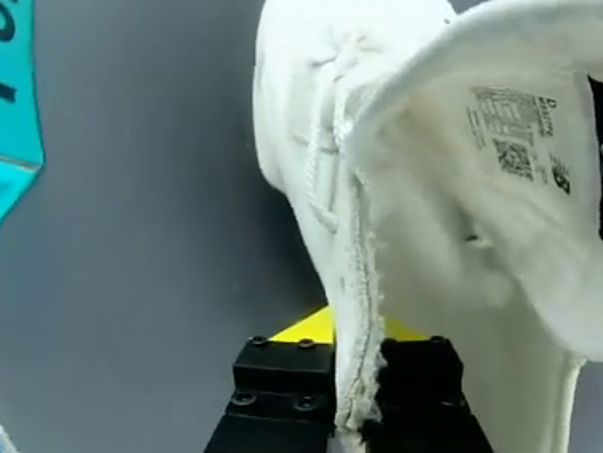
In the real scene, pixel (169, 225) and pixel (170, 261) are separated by 2.0 centimeters, point to point.
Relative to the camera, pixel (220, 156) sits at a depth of 18.2 centimeters.
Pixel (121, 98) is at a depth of 18.9 centimeters.
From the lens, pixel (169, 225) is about 18.7 centimeters away.
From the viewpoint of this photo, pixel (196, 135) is 18.3 centimeters away.
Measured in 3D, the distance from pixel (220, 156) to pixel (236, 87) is 4.1 centimeters.
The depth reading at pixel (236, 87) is 18.0 centimeters.
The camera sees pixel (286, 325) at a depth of 18.0 centimeters.
